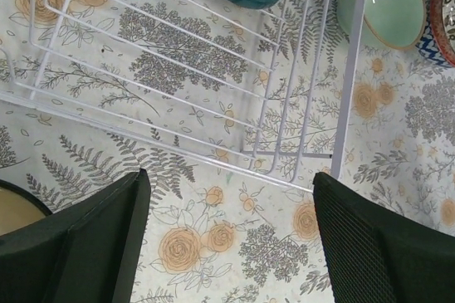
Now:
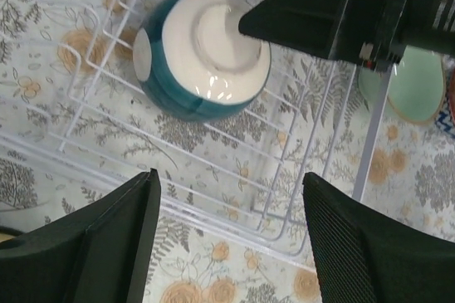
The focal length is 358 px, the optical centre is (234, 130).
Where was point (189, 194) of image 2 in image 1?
[175, 138]
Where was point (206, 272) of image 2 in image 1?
[202, 218]
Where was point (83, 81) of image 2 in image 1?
[47, 32]
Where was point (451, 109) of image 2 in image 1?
[433, 33]
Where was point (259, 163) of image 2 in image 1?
[243, 104]
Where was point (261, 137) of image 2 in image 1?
[242, 78]
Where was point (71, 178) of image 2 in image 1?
[49, 132]
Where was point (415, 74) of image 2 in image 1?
[393, 0]
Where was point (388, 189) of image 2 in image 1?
[378, 123]
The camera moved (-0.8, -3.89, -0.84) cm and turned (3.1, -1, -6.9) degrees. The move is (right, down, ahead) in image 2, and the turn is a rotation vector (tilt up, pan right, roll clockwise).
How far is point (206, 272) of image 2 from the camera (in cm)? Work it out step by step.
Match in image 1: (202, 218)
Lens distortion: small
With the camera's turn undone = (202, 218) rotated by (-3.1, 1, 6.9) degrees = (196, 234)
Disparity in y = 234 − 272 = -38 px
Pixels from centre = 234 − 130 = 104 px
Depth = (focal length × move down − pixels from centre × move ahead) / disparity = (358 × (-3.89) − 104 × (-0.84)) / (-38) = (-1392.62 − (-87.36)) / (-38) = -1305.26 / (-38) = 34.3 cm
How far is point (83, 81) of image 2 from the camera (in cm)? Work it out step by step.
Match in image 1: (47, 32)
Lens distortion: small
With the camera's turn undone = (47, 32) rotated by (-3.1, 1, 6.9) degrees = (69, 32)
Disparity in y = 32 − 81 = -49 px
Pixels from centre = 32 − 130 = -98 px
Depth = (focal length × move down − pixels from centre × move ahead) / disparity = (358 × (-3.89) − (-98) × (-0.84)) / (-49) = (-1392.62 − 82.32) / (-49) = -1474.94 / (-49) = 30.1 cm
